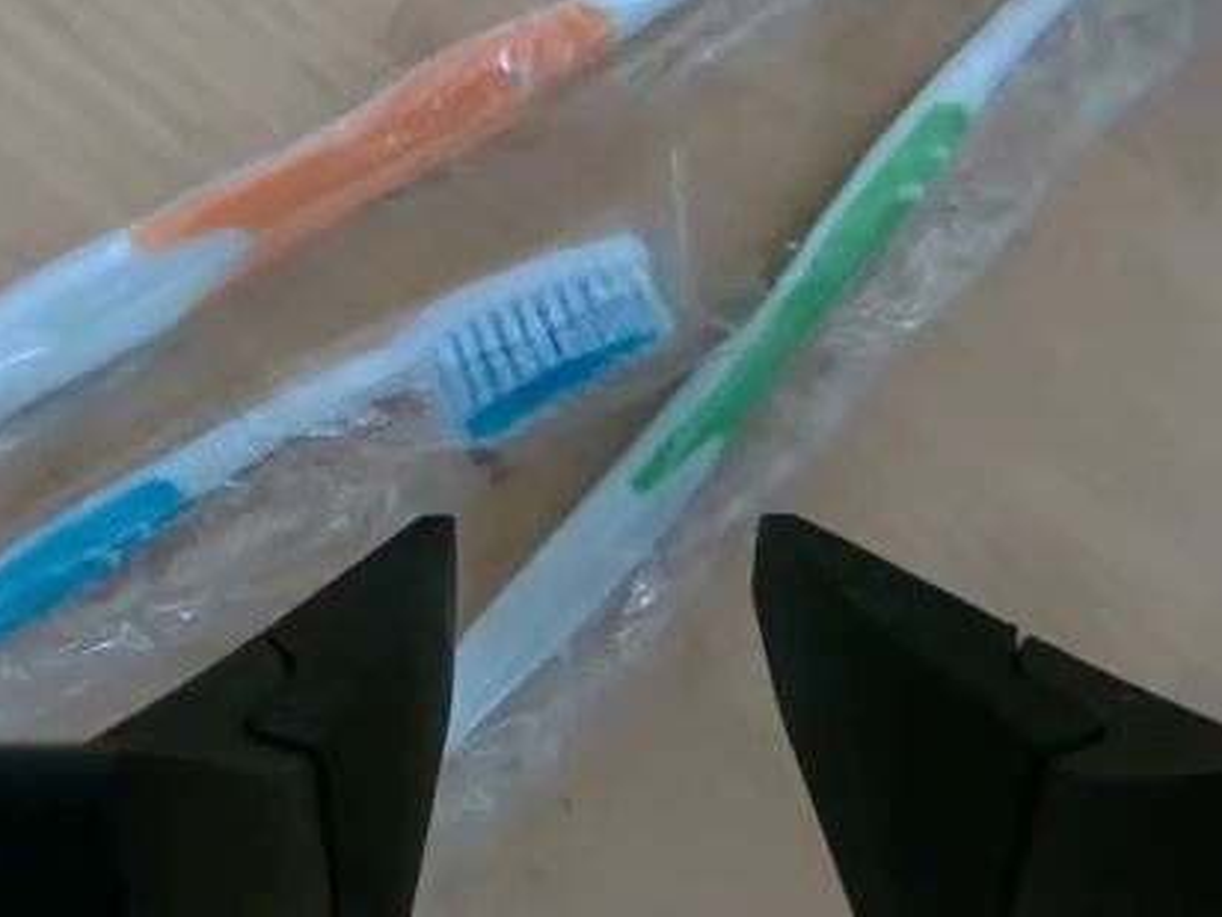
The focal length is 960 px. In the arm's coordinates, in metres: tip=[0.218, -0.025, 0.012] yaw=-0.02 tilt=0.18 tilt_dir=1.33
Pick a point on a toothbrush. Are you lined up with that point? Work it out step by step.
Toothbrush: at (719, 399)
Spot straight below the gripper: (584, 490)
Error right in the picture ≈ 0.019 m
Error up in the picture ≈ 0.012 m
Picture right, in the arm's axes = (cos(yaw), sin(yaw)) = (cos(-0.02), sin(-0.02)) = (1.000, -0.020)
Picture up, in the arm's axes = (-sin(yaw), cos(yaw)) = (0.020, 1.000)
Move = error right · picture right + error up · picture up = 0.019 · (1.000, -0.020) + 0.012 · (0.020, 1.000) = (0.019, 0.012) m
Target = tip + move = (0.218, -0.025) + (0.019, 0.012) = (0.237, -0.013) m
Distance to move = √(0.019² + 0.012²) = 0.022 m
Lined up (within 0.02 m)? 0.022 ≥ 0.02, so no
